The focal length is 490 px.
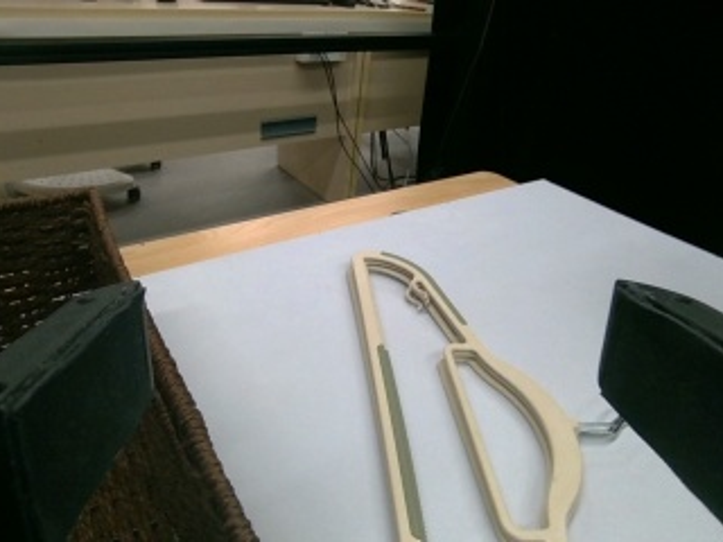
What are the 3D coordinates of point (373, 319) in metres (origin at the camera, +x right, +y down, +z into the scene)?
(0.010, 0.041, 0.413)

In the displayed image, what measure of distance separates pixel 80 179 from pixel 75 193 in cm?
166.6

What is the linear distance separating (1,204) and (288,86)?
139.5cm

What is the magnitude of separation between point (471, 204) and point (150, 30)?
1.040 metres

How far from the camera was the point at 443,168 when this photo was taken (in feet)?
5.450

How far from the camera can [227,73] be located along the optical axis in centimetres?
144.2

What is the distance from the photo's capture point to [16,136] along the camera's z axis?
1.199 m

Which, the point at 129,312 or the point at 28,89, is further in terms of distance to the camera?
the point at 28,89

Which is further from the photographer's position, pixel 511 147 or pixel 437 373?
pixel 511 147

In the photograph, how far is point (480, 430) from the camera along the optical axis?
34.2 centimetres

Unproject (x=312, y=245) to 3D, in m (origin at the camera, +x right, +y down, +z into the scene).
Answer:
(-0.053, -0.028, 0.529)

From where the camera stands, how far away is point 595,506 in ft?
0.990

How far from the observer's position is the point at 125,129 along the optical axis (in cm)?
135.7

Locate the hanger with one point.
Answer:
[477, 396]

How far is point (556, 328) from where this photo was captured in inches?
17.70

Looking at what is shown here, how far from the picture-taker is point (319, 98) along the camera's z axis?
65.57 inches

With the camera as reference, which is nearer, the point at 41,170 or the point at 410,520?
the point at 410,520

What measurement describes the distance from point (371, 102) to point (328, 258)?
140.9 centimetres
